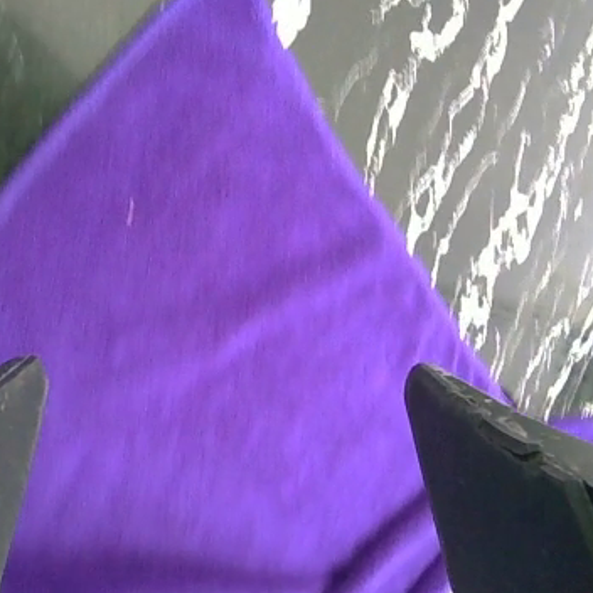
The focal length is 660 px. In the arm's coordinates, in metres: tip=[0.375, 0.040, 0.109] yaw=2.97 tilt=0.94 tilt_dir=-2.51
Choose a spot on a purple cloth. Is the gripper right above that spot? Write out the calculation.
Purple cloth: at (228, 315)
Going straight down, the gripper lands at: (27, 302)
Offset right in the image ≈ 0.090 m
Offset up in the image ≈ -0.021 m
Image right, in the arm's axes = (cos(yaw), sin(yaw)) = (cos(2.97), sin(2.97)) = (-0.985, 0.171)
Image up, in the arm's axes = (-sin(yaw), cos(yaw)) = (-0.171, -0.985)
Move = offset right · image right + offset up · image up = 0.090 · (-0.985, 0.171) + (-0.021) · (-0.171, -0.985) = (-0.085, 0.036) m
Target = tip + move = (0.375, 0.040) + (-0.085, 0.036) = (0.290, 0.076) m
Length of the move = √((-0.085)² + 0.036²) = 0.092 m
Lined up (within 0.02 m)? 0.092 ≥ 0.02, so no
